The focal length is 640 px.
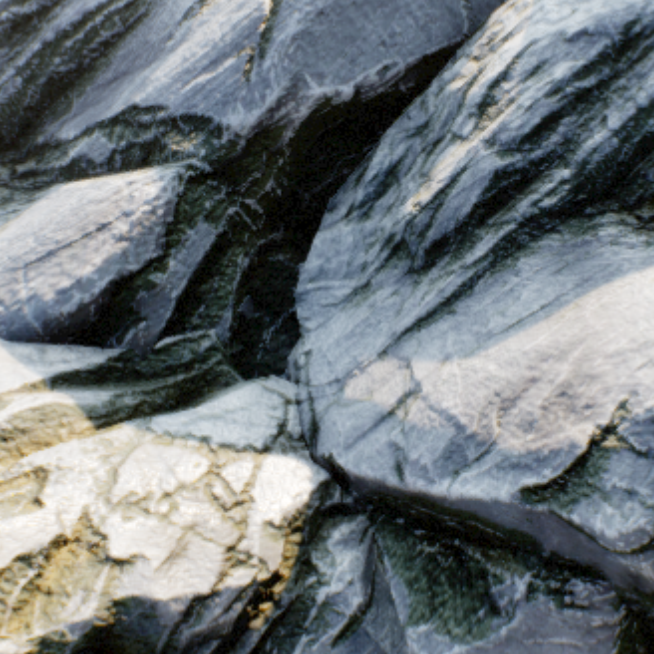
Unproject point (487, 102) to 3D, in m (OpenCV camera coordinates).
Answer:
(1.56, -2.19, 5.85)

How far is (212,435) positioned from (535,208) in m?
3.29

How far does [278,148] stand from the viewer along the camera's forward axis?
22.6 feet

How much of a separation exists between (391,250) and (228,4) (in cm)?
439

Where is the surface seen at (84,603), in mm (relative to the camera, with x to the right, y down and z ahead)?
(-1511, 1676, 4442)

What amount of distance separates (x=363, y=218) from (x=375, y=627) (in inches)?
152

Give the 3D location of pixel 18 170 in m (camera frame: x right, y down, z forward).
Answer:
(-4.82, -2.52, 9.96)

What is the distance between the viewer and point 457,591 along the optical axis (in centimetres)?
438

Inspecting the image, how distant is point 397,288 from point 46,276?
11.0ft

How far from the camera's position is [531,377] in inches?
164

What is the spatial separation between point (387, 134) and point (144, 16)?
4.81m

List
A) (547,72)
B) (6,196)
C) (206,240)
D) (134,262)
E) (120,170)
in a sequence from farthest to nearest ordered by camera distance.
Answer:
(6,196)
(120,170)
(206,240)
(134,262)
(547,72)

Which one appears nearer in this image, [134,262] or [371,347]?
[371,347]

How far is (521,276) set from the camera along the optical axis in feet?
16.2

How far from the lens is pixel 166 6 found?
8.93m

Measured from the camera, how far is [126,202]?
21.0 ft

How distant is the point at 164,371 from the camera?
6610mm

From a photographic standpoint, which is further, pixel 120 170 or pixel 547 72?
pixel 120 170

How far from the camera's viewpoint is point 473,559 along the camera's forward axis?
438 cm

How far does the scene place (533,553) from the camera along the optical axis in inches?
158

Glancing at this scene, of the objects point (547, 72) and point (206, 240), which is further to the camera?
point (206, 240)

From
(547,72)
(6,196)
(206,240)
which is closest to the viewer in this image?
(547,72)

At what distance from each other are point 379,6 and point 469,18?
1108mm
